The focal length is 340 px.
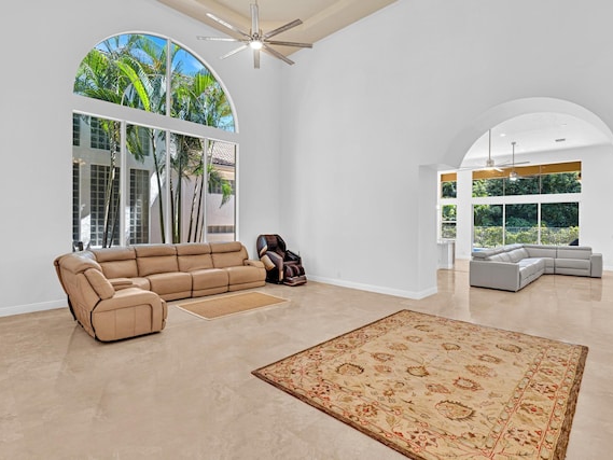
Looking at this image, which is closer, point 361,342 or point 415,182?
point 361,342

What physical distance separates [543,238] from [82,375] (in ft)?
43.3

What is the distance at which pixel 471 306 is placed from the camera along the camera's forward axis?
5451mm

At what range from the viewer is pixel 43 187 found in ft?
16.4

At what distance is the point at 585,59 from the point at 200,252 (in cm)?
663

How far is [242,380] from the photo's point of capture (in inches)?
111

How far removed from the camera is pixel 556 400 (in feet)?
8.38

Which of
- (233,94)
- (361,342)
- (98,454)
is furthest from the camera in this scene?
(233,94)

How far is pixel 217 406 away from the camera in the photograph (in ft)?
7.94

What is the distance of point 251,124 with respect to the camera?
7.80 metres

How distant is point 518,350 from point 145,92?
6996mm

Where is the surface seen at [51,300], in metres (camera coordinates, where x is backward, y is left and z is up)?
(-5.06, 3.84, -1.05)

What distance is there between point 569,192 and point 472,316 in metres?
8.92

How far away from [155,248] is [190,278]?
88 cm

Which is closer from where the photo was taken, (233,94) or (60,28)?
(60,28)

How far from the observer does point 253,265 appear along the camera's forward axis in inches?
270

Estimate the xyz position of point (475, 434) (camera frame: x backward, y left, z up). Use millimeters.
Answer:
(-2120, -1073, -1298)

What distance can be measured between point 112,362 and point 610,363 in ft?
15.7

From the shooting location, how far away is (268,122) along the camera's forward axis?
26.7ft

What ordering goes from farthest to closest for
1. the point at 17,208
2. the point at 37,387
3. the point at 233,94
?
1. the point at 233,94
2. the point at 17,208
3. the point at 37,387

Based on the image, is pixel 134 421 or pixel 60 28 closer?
pixel 134 421

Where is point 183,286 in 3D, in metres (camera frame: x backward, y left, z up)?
(-5.68, 2.08, -0.95)

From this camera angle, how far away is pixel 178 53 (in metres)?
6.63
